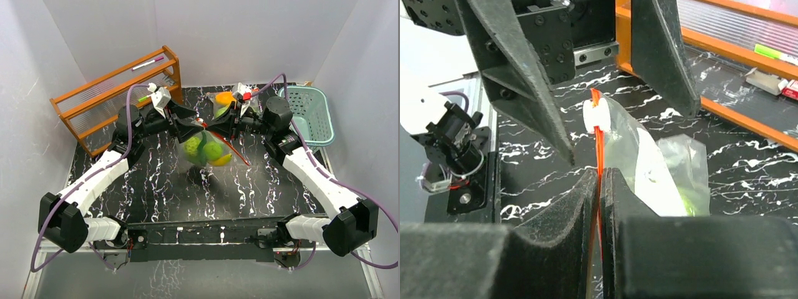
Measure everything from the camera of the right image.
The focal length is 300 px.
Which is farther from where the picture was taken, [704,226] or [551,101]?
[551,101]

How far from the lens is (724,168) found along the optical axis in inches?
20.15

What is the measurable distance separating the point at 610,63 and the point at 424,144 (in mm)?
442

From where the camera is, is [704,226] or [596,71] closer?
[704,226]

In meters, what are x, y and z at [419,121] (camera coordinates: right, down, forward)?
(-0.268, -0.043, 0.464)

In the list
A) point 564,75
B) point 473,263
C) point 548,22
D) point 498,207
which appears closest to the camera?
point 473,263

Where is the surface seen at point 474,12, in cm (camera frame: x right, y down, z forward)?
(-5.6, -6.2, 13.7)

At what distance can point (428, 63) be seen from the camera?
0.760 metres

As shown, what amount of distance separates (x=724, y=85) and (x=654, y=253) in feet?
2.175

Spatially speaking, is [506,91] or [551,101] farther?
[506,91]

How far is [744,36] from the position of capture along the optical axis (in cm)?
48.2

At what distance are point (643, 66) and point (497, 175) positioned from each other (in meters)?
0.457

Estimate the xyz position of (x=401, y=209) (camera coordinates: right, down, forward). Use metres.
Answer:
(-0.366, 0.110, 0.581)

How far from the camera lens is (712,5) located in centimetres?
55.3

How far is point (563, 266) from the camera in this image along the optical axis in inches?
2.50

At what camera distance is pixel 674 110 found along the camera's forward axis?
0.611 metres

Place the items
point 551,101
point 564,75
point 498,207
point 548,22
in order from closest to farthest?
1. point 551,101
2. point 548,22
3. point 564,75
4. point 498,207

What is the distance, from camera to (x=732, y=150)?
1.739 ft

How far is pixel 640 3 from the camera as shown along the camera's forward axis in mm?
179

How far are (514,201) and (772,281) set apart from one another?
547mm

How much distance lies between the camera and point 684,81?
6.57 inches

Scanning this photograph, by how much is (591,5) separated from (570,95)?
0.502m

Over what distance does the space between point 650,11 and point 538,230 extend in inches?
5.86
